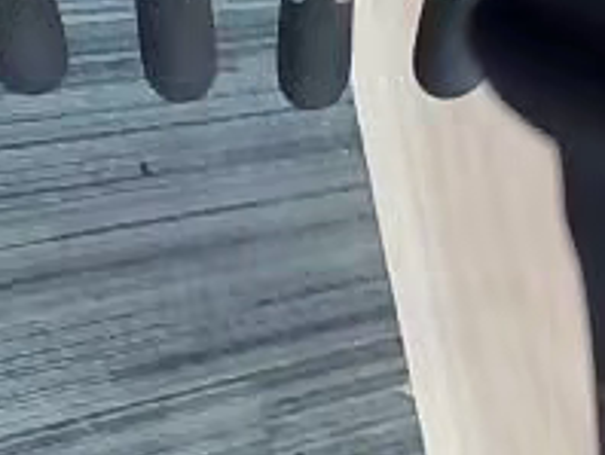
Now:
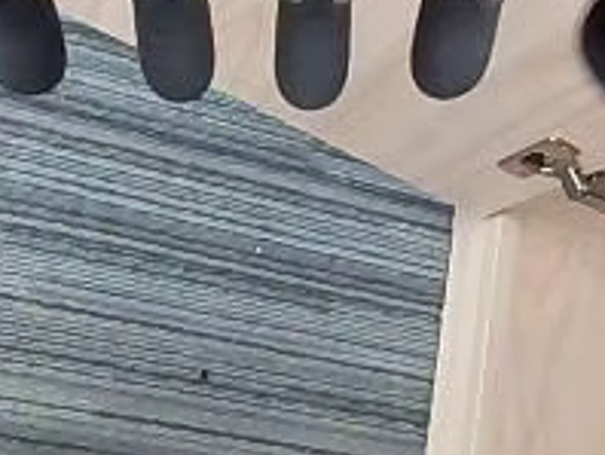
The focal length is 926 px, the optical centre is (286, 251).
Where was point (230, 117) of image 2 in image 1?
out of view
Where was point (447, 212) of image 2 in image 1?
out of view
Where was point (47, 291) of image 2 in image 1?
out of view
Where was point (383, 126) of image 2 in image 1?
out of view
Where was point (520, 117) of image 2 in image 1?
out of view
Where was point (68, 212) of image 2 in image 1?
out of view
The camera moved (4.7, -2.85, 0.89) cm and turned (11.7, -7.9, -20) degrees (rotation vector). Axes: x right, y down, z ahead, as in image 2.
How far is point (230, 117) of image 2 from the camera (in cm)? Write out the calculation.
In image 1: out of view, so can't triangulate
Depth ≈ 65.2 cm
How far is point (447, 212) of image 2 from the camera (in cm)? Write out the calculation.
In image 1: out of view, so can't triangulate
Depth ≈ 69.2 cm
